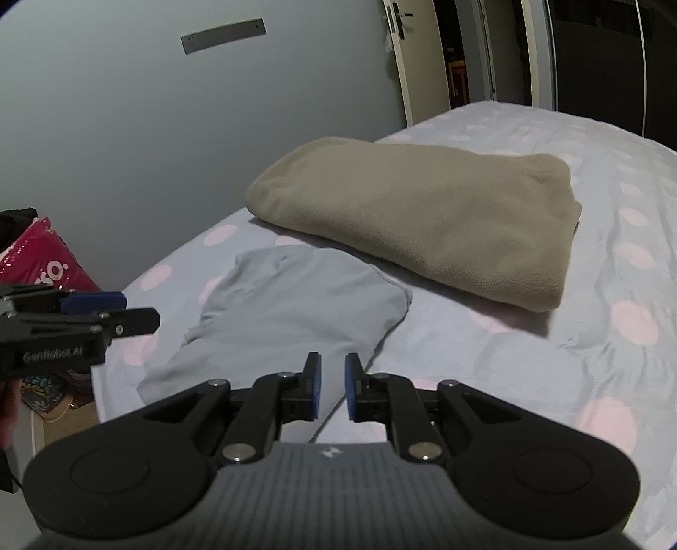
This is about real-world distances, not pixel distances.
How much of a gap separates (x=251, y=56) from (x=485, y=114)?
1.08 meters

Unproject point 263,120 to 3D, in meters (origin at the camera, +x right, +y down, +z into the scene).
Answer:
(-0.358, -0.820, 1.406)

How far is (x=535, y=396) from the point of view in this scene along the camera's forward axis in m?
0.23

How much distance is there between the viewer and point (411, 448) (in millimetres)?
57

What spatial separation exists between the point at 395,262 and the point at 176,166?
1.25m

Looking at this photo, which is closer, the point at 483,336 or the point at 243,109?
the point at 483,336

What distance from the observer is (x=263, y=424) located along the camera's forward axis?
0.215ft

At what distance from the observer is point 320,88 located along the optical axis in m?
1.52

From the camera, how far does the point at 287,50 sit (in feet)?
4.21

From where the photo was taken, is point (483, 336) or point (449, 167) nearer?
point (483, 336)

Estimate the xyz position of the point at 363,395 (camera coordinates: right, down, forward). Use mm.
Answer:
(9, 34, 93)

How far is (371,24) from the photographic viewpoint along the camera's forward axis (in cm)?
148.0

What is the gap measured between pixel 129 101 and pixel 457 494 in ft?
4.85

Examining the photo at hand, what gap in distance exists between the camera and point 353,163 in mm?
487

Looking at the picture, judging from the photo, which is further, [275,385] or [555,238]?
[555,238]

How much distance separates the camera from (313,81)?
1.47 meters

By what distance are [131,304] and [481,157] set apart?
64.4cm

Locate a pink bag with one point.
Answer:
(38,262)
